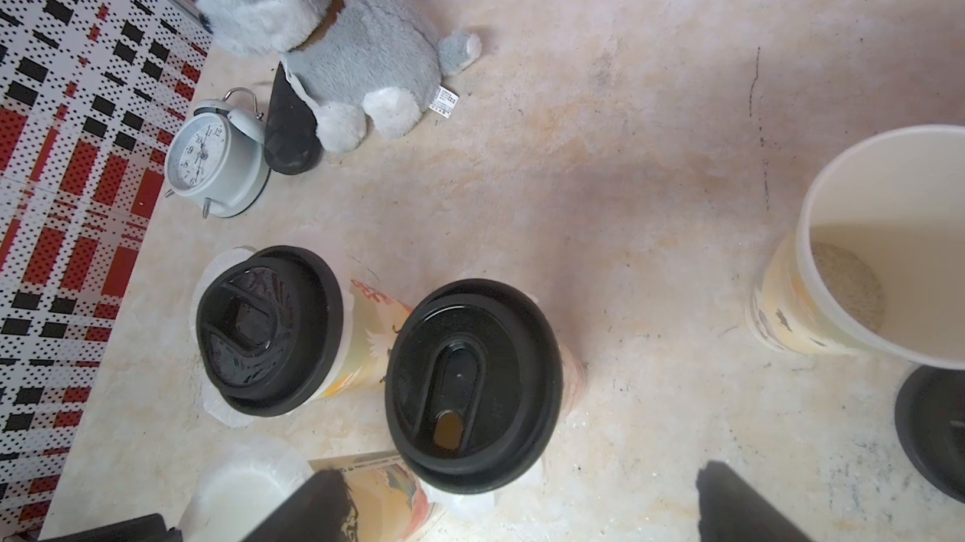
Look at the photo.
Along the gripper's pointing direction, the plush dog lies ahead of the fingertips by 0.362 metres.
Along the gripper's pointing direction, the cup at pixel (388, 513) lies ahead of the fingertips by 0.106 metres.
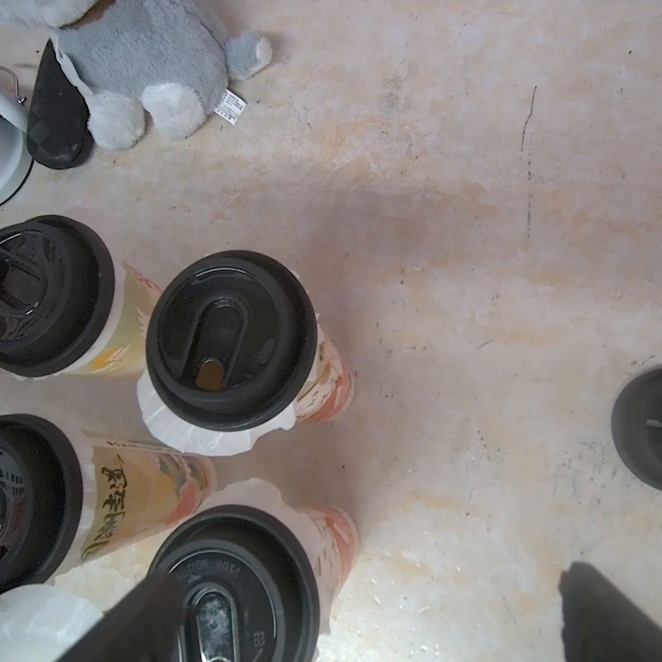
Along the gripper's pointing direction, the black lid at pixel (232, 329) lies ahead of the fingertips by 0.140 metres.
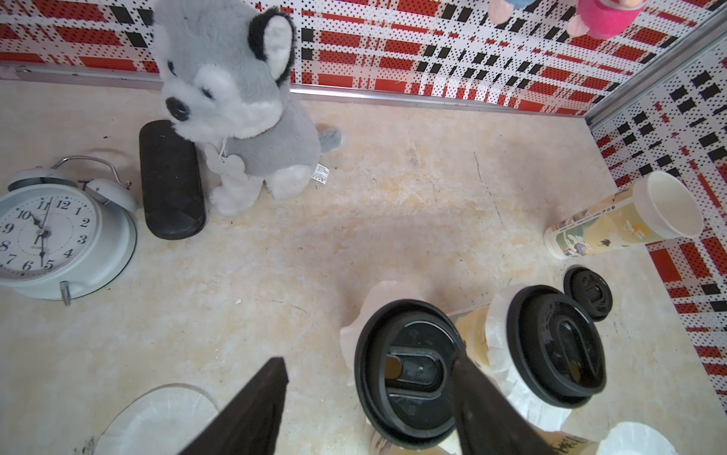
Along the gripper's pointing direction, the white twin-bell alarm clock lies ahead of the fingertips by 0.178 metres.
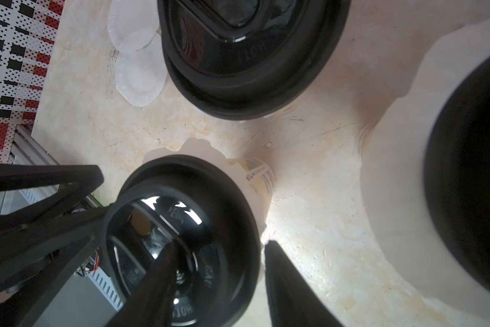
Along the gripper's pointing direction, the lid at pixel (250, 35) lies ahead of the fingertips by 0.027 metres.
